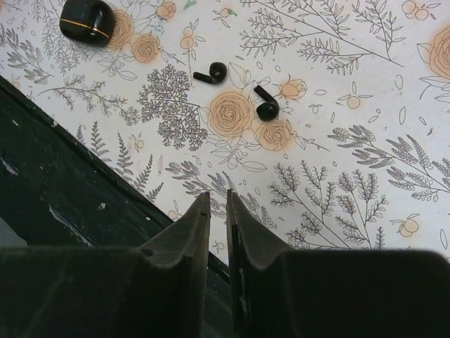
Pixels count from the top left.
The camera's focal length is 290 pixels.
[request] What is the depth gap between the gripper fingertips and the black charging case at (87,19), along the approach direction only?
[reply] 0.192 meters
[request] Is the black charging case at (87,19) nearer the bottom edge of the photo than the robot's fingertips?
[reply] no
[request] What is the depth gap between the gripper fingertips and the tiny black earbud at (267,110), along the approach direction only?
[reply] 0.100 meters
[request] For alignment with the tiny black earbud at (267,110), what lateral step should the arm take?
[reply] 0.038 meters right
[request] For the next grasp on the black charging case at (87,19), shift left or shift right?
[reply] left
